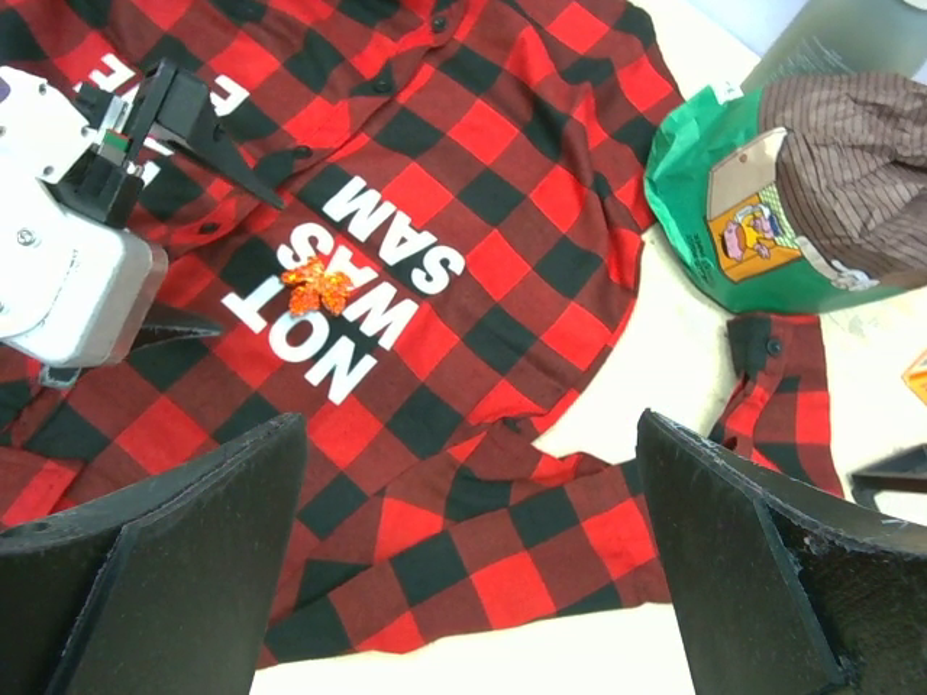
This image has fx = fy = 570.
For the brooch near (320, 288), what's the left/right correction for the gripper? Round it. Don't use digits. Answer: left ten centimetres
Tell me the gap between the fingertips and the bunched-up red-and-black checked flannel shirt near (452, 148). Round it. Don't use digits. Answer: thirty-two centimetres
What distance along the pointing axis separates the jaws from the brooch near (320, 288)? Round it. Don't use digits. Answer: nineteen centimetres
